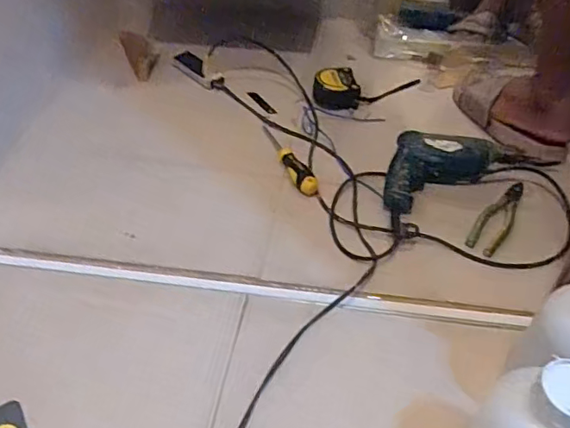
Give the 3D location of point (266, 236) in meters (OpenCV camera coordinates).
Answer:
(-0.028, 0.034, 0.832)

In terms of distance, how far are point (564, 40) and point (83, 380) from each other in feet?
3.081

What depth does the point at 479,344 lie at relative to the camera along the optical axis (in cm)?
61.3

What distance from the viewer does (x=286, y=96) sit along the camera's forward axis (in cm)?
110.2

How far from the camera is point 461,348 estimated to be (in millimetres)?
621

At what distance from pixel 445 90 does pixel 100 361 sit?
2.783 feet

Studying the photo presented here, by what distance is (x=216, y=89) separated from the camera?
1.121 metres

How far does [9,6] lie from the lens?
0.911 m

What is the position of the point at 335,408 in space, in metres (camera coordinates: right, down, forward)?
(0.058, 0.226, 0.622)

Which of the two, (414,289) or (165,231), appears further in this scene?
(165,231)

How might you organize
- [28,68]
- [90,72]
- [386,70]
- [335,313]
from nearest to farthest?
[335,313] → [28,68] → [90,72] → [386,70]

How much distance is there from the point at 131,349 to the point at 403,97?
754mm

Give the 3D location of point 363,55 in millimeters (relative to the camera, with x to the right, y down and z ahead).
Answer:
(178, -360, 1218)

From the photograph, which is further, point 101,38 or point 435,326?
point 101,38

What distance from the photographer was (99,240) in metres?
0.829

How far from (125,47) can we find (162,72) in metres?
0.092

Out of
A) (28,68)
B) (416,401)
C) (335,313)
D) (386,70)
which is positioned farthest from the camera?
(386,70)

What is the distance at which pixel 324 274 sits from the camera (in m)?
0.781

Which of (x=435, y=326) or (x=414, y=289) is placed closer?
(x=435, y=326)

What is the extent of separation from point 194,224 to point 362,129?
0.388 metres

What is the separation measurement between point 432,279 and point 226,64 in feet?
2.208

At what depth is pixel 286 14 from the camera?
1.238 metres

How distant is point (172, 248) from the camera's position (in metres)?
0.825
